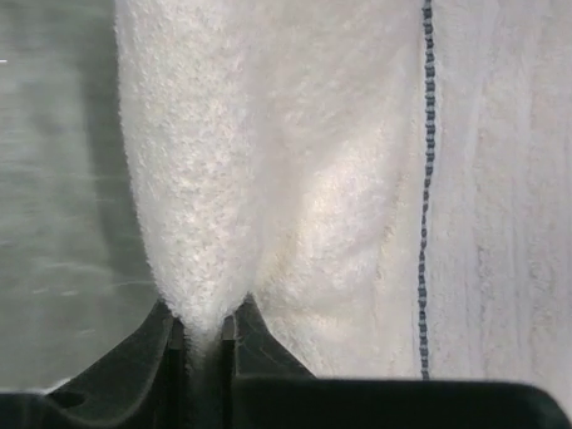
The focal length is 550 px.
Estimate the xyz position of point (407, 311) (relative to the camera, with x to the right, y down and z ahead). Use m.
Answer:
(0.037, 0.030, 0.170)

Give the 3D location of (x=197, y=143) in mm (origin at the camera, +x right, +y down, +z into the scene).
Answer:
(-19, -15, 116)

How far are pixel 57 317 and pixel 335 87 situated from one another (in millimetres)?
109

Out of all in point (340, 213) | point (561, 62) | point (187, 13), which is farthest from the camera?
point (561, 62)

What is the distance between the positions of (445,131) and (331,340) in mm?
71

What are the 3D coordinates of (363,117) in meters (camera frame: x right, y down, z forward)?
(0.020, -0.026, 0.149)

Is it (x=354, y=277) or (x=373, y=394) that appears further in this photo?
(x=354, y=277)

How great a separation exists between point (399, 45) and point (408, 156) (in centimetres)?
3.2

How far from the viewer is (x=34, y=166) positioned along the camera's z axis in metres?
0.161

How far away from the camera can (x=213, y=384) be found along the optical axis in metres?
0.112

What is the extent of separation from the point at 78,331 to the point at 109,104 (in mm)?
72

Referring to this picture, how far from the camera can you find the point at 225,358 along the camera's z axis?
0.346 feet

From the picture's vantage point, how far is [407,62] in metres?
0.156

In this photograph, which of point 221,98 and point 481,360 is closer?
point 221,98

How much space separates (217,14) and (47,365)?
120mm

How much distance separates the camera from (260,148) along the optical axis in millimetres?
127

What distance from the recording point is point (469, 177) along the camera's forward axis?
0.558 feet

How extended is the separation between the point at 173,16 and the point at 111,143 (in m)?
0.059

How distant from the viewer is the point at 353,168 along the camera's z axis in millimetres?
150

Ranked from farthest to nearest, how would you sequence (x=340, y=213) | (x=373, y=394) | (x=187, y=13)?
(x=340, y=213), (x=187, y=13), (x=373, y=394)

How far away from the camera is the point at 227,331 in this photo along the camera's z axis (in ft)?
0.365

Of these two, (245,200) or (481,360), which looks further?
(481,360)

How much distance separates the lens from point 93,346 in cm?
16.7
